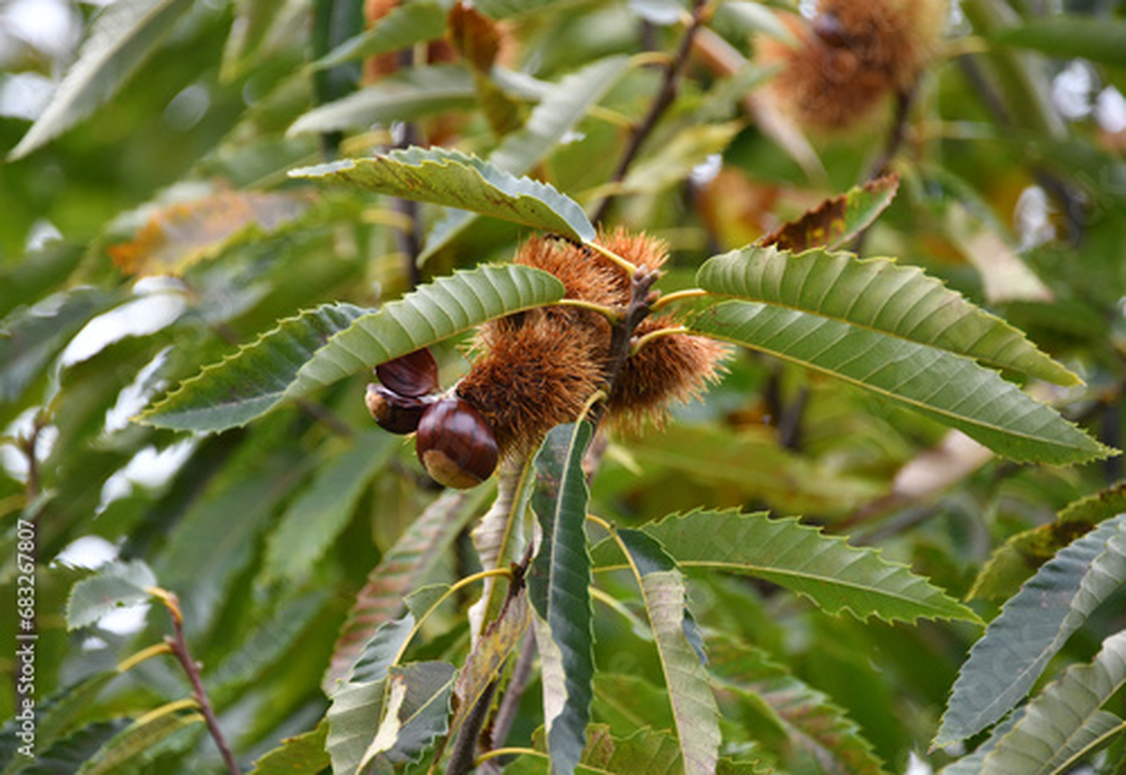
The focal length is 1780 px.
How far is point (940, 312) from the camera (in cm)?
55.5
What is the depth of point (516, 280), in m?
0.553
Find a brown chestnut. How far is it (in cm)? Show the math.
Location: (456, 444)
Edges: (438, 402), (476, 485)
Span in pixels = √((476 − 438)² + (485 − 402)²) = 91 px
Physical span ≈ 2.9 cm
Depth = focal length × physical span ÷ span in pixels = 1780 × 2.9 ÷ 91 = 56.7 cm
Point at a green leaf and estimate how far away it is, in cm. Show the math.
Location: (908, 379)
Edges: (710, 307), (1111, 451)
Span in pixels = √((1111 − 710)² + (451 − 307)²) = 426 px
Physical span ≈ 13.7 cm
Depth = focal length × physical span ÷ span in pixels = 1780 × 13.7 ÷ 426 = 57.2 cm
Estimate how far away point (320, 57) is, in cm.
84.6
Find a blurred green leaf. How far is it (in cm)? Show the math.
Location: (395, 100)
Edges: (287, 131), (471, 79)
Span in pixels = √((471 − 287)² + (131 − 79)²) = 191 px
Physical span ≈ 9.0 cm
Depth = focal length × physical span ÷ span in pixels = 1780 × 9.0 ÷ 191 = 83.9 cm
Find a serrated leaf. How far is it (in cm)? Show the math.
Location: (345, 343)
Edges: (143, 420), (548, 275)
Span in pixels = √((548 − 143)² + (420 − 275)²) = 430 px
Physical span ≈ 13.4 cm
Depth = focal length × physical span ÷ span in pixels = 1780 × 13.4 ÷ 430 = 55.5 cm
